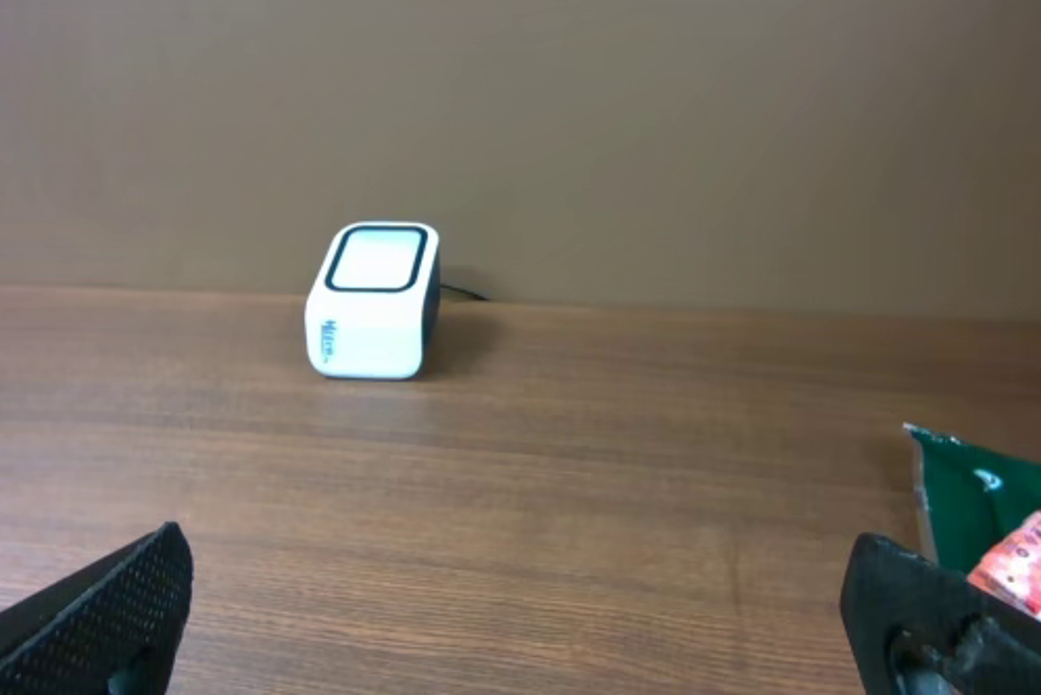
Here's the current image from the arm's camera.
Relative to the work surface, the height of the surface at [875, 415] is 0 millimeters.
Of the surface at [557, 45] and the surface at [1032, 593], the surface at [1032, 593] is lower.
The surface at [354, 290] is 64 millimeters above the work surface.
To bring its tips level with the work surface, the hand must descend 190 millimeters.
